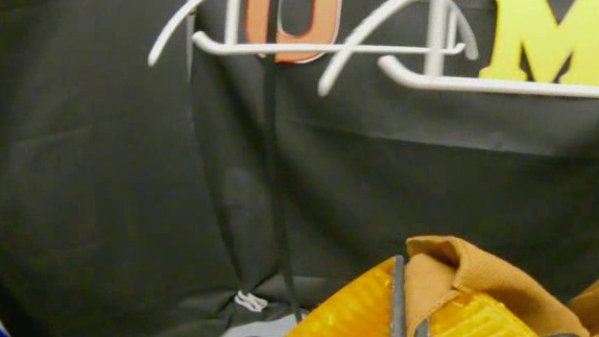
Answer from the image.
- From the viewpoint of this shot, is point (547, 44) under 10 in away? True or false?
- False
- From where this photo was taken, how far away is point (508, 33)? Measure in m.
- 0.550 m
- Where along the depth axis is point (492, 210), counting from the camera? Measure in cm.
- 73.5 cm
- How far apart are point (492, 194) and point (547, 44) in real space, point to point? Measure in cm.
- 42.9 cm
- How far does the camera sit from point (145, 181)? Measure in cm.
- 89.7 cm
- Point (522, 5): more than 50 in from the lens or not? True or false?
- False
